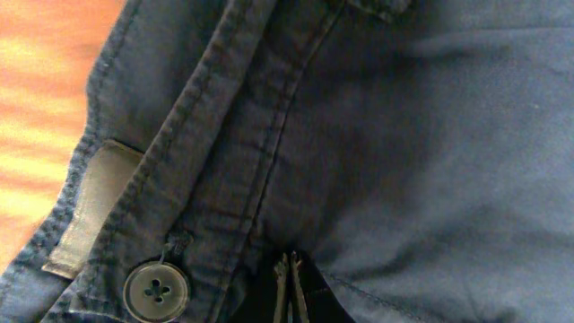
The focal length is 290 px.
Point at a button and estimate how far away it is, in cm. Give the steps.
Position in the image: (156, 287)
Edges: (124, 292), (188, 292)
Size in pixels = 188 − 124 = 64 px
Actual size ≈ 2.1 cm
Depth = focal length × actual size ÷ size in pixels = 290 × 2.1 ÷ 64 = 9.5 cm
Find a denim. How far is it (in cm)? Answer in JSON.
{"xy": [350, 126], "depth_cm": 10.6}
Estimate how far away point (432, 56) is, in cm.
10.4
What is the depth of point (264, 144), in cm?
10.1
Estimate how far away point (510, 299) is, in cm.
12.6
